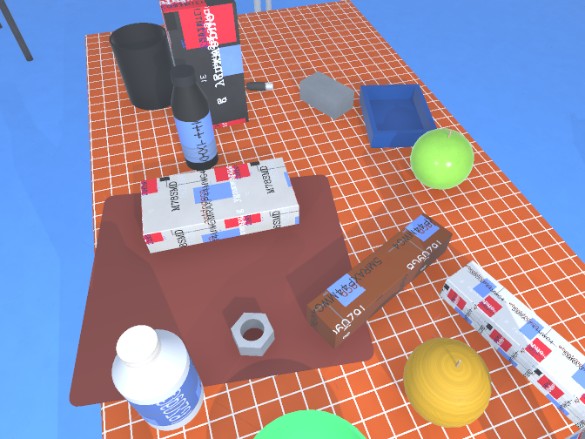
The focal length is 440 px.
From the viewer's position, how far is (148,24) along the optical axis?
709 millimetres

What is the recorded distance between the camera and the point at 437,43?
207.7cm

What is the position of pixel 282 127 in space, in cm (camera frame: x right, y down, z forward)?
(-1.6, -14.6, 70.4)

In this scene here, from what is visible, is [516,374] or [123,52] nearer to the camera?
[516,374]

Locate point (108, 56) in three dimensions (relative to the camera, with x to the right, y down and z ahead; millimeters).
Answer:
(-343, -305, 844)

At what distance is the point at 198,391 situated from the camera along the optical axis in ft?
1.362

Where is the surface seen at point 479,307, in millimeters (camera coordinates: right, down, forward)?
(195, 92, 452)

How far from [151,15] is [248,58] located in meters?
1.716

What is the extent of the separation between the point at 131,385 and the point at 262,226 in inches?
10.15

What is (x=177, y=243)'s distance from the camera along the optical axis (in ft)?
1.788

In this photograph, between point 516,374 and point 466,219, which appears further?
point 466,219

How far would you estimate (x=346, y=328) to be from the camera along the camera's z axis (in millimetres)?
447

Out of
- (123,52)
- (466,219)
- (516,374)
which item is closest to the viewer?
(516,374)

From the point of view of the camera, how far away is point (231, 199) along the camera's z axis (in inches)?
21.78

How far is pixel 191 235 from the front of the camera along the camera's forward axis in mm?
541

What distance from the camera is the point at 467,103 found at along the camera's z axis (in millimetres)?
1770

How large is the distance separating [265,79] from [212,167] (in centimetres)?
23.7

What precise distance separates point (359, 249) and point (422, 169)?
13.8 centimetres

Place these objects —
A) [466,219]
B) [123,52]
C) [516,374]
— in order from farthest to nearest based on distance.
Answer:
[123,52], [466,219], [516,374]

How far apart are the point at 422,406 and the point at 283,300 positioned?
0.188 metres

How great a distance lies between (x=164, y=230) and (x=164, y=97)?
29.8 cm

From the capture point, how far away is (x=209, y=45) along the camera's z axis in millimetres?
600
